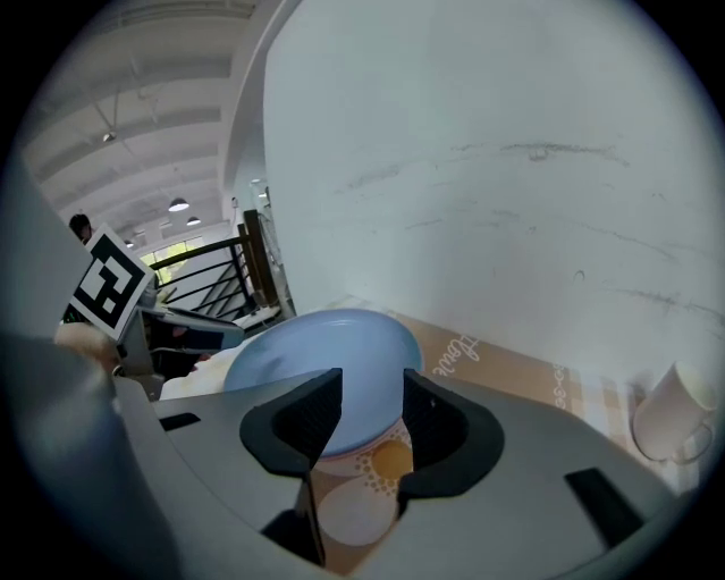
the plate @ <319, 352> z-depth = 10.6 in
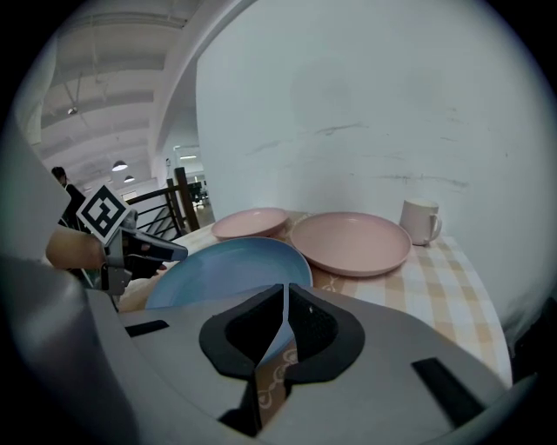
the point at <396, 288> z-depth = 5.6 in
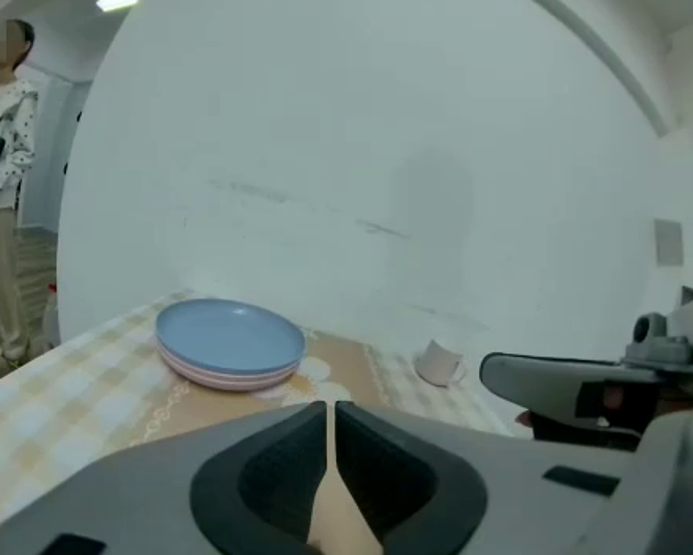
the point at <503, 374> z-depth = 5.5 in
